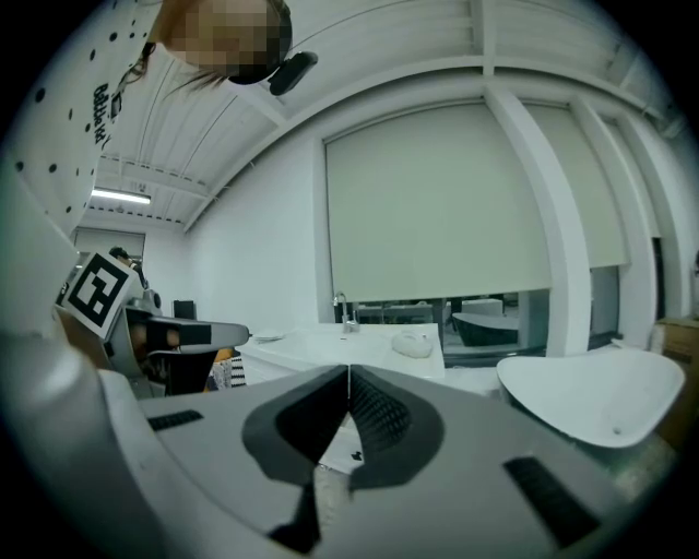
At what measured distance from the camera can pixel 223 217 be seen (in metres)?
1.87

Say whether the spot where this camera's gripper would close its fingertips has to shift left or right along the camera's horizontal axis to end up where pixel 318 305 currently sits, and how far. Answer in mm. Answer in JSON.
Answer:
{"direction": "left", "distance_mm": 229}

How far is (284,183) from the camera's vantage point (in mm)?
1306

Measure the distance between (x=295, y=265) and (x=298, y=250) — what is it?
0.391 ft

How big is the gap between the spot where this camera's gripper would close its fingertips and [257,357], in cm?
76.7

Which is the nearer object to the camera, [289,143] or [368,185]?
[368,185]

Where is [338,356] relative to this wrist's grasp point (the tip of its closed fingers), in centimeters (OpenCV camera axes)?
(-5.6, 28.3, 61.1)

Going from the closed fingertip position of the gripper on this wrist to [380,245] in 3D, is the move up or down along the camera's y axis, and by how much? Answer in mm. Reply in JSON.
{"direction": "up", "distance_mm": 315}

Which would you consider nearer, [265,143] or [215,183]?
[265,143]

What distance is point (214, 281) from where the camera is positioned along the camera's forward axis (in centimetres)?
194.4

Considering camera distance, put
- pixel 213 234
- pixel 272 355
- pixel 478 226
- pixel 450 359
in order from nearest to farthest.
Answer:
1. pixel 272 355
2. pixel 478 226
3. pixel 450 359
4. pixel 213 234

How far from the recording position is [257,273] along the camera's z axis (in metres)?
1.44

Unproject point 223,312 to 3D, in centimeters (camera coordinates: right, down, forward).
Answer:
(-166.4, 38.6, 181.0)

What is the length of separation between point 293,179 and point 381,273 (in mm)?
1112

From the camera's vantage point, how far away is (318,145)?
123.7 cm

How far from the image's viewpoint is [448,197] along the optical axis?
2.980ft

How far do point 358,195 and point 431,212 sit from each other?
0.56 m

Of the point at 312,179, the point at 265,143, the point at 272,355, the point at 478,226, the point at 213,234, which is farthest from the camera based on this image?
the point at 213,234

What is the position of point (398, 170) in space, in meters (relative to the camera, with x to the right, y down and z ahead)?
(0.336, -0.817, 1.044)

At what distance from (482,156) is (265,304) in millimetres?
2052

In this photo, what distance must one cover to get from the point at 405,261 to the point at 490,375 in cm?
93.1

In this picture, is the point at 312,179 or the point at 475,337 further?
the point at 475,337

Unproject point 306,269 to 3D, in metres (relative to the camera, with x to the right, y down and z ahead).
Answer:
(-0.331, -0.101, 1.174)

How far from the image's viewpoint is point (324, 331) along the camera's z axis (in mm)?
1046

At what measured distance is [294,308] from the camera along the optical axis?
1222 mm

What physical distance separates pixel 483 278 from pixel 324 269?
1.07m

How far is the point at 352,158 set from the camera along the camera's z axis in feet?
3.95
